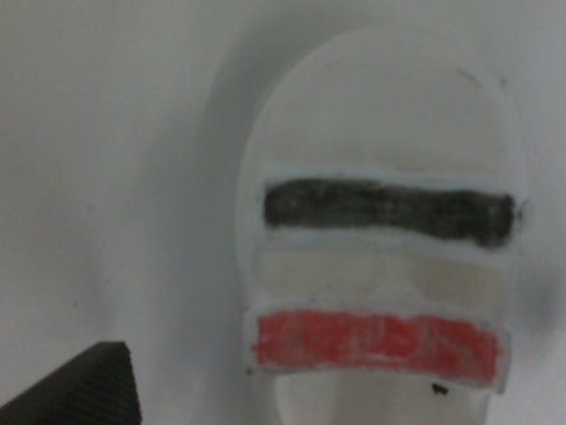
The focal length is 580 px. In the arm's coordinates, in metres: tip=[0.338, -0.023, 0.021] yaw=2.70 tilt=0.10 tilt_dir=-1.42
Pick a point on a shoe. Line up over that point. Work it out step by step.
Shoe: pixel (379, 259)
Going straight down, the gripper lands at: (362, 376)
Error right in the image ≈ 0.004 m
Error up in the image ≈ 0.031 m
Image right, in the arm's axes = (cos(yaw), sin(yaw)) = (cos(2.70), sin(2.70)) = (-0.904, 0.427)
Image up, in the arm's axes = (-sin(yaw), cos(yaw)) = (-0.427, -0.904)
Move = error right * image right + error up * image up = 0.004 * (-0.904, 0.427) + 0.031 * (-0.427, -0.904) = (-0.017, -0.026) m
Goal = tip + move = (0.338, -0.023) + (-0.017, -0.026) = (0.321, -0.049) m
Length of the move = sqrt((-0.017)^2 + (-0.026)^2) = 0.031 m
Lined up before the move (within 0.02 m)? 0.031 >= 0.02, so no
